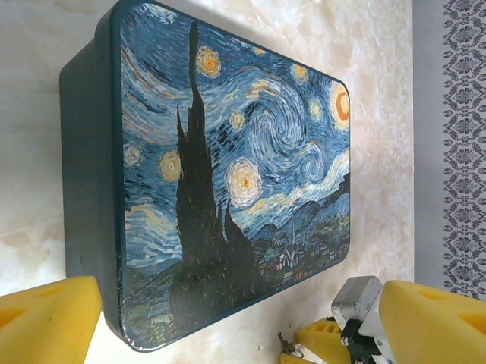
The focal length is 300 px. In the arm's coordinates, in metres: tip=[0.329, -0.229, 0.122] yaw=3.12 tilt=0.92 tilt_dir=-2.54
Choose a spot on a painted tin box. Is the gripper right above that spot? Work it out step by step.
Painted tin box: at (227, 174)
Spot straight below the gripper: (176, 273)
Gap right in the image ≈ 0.024 m
Gap up in the image ≈ 0.040 m
Image right, in the arm's axes = (cos(yaw), sin(yaw)) = (cos(3.12), sin(3.12)) = (-1.000, 0.022)
Image up, in the arm's axes = (-sin(yaw), cos(yaw)) = (-0.022, -1.000)
Move = gap right · image right + gap up · image up = 0.024 · (-1.000, 0.022) + 0.040 · (-0.022, -1.000) = (-0.025, -0.039) m
Target = tip + move = (0.329, -0.229) + (-0.025, -0.039) = (0.304, -0.268) m
Length of the move = √((-0.025)² + (-0.039)²) = 0.046 m
Lined up (within 0.02 m)? 0.046 ≥ 0.02, so no
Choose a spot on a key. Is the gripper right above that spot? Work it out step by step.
Key: at (287, 348)
Spot straight below the gripper: (176, 273)
Gap right in the image ≈ 0.179 m
Gap up in the image ≈ -0.120 m
Image right, in the arm's axes = (cos(yaw), sin(yaw)) = (cos(3.12), sin(3.12)) = (-1.000, 0.022)
Image up, in the arm's axes = (-sin(yaw), cos(yaw)) = (-0.022, -1.000)
Move = gap right · image right + gap up · image up = 0.179 · (-1.000, 0.022) + (-0.120) · (-0.022, -1.000) = (-0.176, 0.124) m
Target = tip + move = (0.329, -0.229) + (-0.176, 0.124) = (0.153, -0.105) m
Length of the move = √((-0.176)² + 0.124²) = 0.215 m
Lined up (within 0.02 m)? 0.215 ≥ 0.02, so no
